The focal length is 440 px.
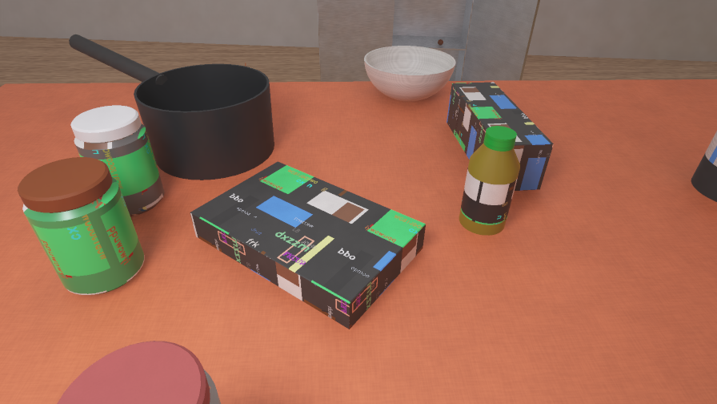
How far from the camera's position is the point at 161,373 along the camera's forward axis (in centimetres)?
21.5

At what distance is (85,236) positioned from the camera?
1.207 feet

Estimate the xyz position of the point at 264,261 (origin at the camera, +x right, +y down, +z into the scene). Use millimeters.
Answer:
(-88, 56, 413)

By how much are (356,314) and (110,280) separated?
22.6 centimetres

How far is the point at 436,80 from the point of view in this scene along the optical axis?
725 mm

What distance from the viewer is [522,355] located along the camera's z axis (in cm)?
36.2

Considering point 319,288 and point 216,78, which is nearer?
point 319,288

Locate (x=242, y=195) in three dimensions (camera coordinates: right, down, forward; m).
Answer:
(-0.127, -0.007, 0.483)

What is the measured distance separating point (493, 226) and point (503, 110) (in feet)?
0.647

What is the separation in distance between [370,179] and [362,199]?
10.0 centimetres

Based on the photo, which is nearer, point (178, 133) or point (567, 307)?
point (567, 307)

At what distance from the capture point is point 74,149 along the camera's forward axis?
24.79 inches

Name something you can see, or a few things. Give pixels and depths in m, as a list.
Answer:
- box (498,110): 0.596 m
- bowl (409,65): 0.845 m
- jar (82,224): 0.362 m
- pot (198,132): 0.528 m

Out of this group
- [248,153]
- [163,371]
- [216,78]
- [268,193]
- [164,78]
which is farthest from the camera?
[216,78]

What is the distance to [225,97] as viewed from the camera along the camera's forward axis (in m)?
0.674

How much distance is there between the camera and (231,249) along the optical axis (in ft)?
1.447

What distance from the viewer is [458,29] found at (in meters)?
2.392

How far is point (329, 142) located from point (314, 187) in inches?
6.87
